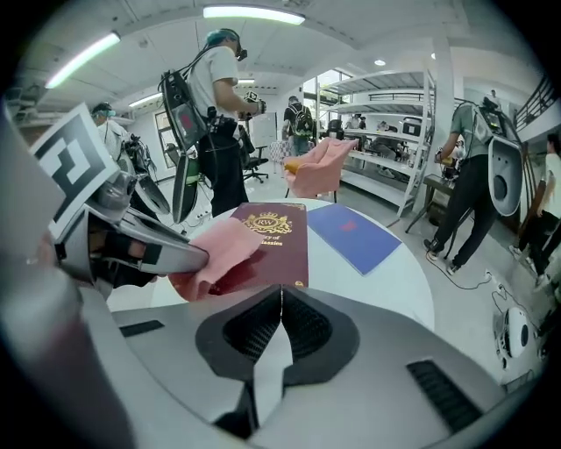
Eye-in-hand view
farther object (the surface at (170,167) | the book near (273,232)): The surface at (170,167)
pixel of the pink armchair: (317,167)
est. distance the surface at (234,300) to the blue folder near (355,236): 27cm
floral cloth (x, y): Floral cloth not found
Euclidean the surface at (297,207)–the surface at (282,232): 9cm
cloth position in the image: (215,255)
